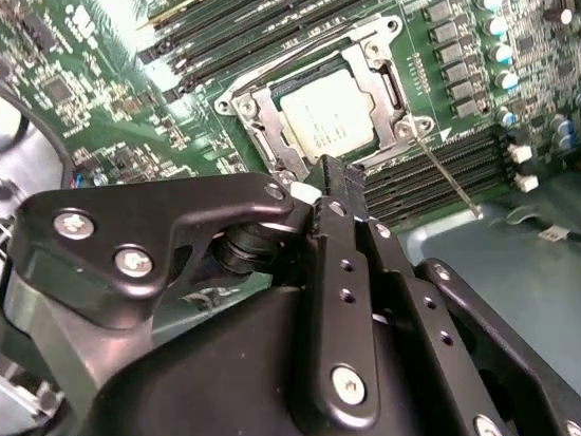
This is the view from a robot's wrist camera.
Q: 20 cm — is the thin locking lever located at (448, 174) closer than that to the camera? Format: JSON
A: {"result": false}
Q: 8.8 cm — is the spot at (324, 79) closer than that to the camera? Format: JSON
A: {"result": false}
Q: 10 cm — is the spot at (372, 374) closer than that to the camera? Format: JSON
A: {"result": true}
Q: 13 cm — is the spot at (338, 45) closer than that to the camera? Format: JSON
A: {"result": false}
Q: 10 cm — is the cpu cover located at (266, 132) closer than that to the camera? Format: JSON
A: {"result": false}
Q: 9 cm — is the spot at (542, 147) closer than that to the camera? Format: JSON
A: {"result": false}
